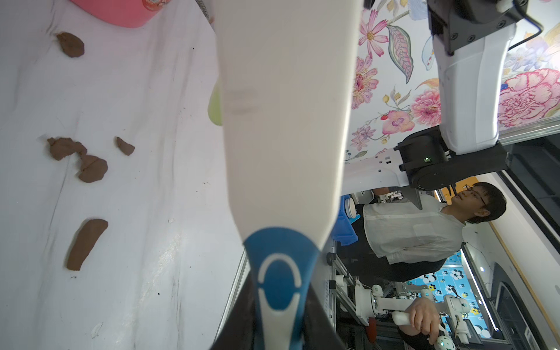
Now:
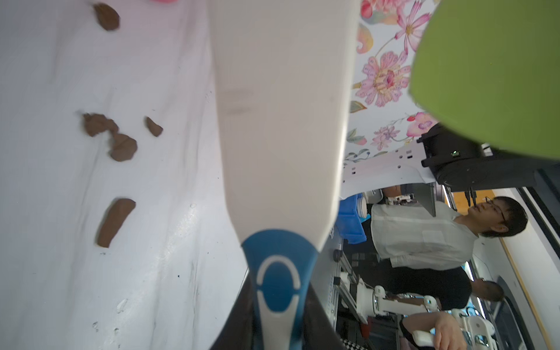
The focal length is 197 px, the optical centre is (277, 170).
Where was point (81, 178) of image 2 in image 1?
[48, 202]
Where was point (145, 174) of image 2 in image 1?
[118, 193]
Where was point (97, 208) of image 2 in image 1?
[66, 231]
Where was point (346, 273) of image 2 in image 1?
[341, 276]
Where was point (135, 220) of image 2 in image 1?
[108, 240]
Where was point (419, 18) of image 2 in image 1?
[378, 25]
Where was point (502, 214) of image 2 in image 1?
[482, 199]
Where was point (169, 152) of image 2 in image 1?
[142, 169]
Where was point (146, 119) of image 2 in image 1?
[116, 139]
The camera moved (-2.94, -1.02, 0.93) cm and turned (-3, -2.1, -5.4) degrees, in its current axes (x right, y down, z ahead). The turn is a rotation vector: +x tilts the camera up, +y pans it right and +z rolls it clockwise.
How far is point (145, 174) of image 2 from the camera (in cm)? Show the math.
Match in image 1: (118, 193)
Lens distortion: small
Corrected for the turn = (118, 193) rotated by (3, 2.1, 5.4) degrees = (129, 168)
Shift in x = 129 - 145 = -16 px
Pixels from centre = 129 - 277 = -148 px
Depth = (focal length * move right - pixels from centre * move ahead) / shift = (197 * (-2.94) - (-148) * 0.93) / (-16) = (-579.18 - (-137.64)) / (-16) = -441.54 / (-16) = 27.6 cm
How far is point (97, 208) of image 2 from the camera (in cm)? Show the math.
Match in image 1: (66, 231)
Lens distortion: small
Corrected for the turn = (66, 231) rotated by (3, 2.1, 5.4) degrees = (79, 199)
Shift in x = 79 - 97 = -18 px
Pixels from centre = 79 - 277 = -198 px
Depth = (focal length * move right - pixels from centre * move ahead) / shift = (197 * (-2.94) - (-198) * 0.93) / (-18) = (-579.18 - (-184.14)) / (-18) = -395.04 / (-18) = 21.9 cm
